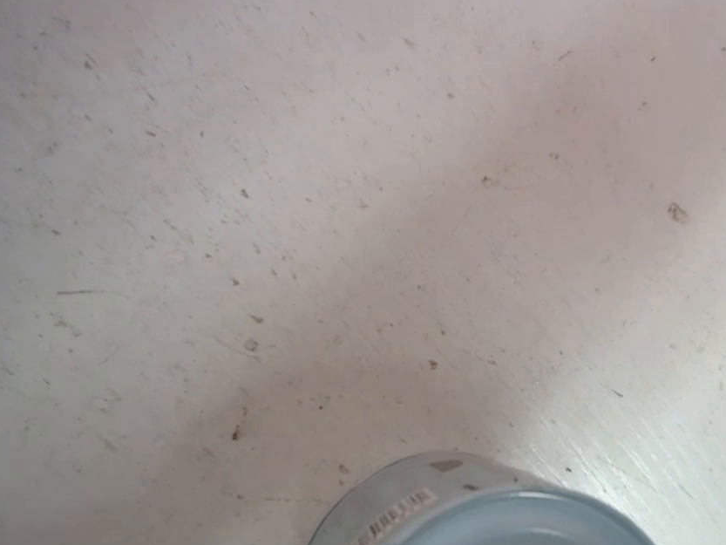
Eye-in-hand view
Length of the straight line joining the spot at 193,45 and the spot at 661,32? Measure in mm. Reply in plain English.
=> Straight line: 137 mm.
camera to the spot at 668,57 distance pls
Measure in mm. Reply in plain English.
=> It's roughly 181 mm from the lens.
how far away is the spot at 236,301 from the camera in this shot
Measure in mm. Reply in plain English.
=> It's roughly 156 mm from the lens.
How far from the camera would you say the spot at 109,295 is? Measure in mm. Reply in plain English.
=> Roughly 154 mm.
What's the camera's distance to the spot at 193,45? Measure in mm. Reply in plain English.
=> Around 166 mm.
If I drew a straight line from the spot at 109,295 to the spot at 236,301, how long would it be? Measure in mm. Reply in plain English.
=> Around 26 mm.
What is the distance between the camera and the spot at 604,388? Measure in mm. Reply in plain English.
=> Looks like 161 mm.
